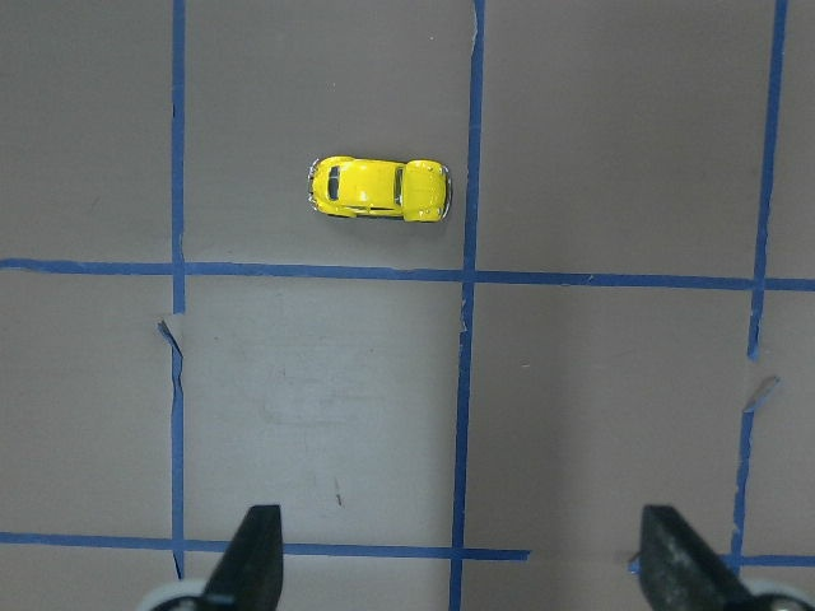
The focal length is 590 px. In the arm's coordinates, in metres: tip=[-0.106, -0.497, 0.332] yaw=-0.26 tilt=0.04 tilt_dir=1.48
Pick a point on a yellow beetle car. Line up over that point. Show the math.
Yellow beetle car: pixel (349, 187)
Spot straight below the gripper: (428, 347)
Gap right in the picture ≈ -0.060 m
Gap up in the picture ≈ 0.128 m
Picture right, in the arm's axes = (cos(yaw), sin(yaw)) = (cos(-0.26), sin(-0.26)) = (0.966, -0.257)
Picture up, in the arm's axes = (-sin(yaw), cos(yaw)) = (0.257, 0.966)
Move = gap right × picture right + gap up × picture up = -0.060 × (0.966, -0.257) + 0.128 × (0.257, 0.966) = (-0.025, 0.139) m
New position = tip + move = (-0.106, -0.497) + (-0.025, 0.139) = (-0.131, -0.358) m
Length of the move = √((-0.025)² + 0.139²) = 0.141 m
Already lined up (within 0.02 m)? 0.141 ≥ 0.02, so no
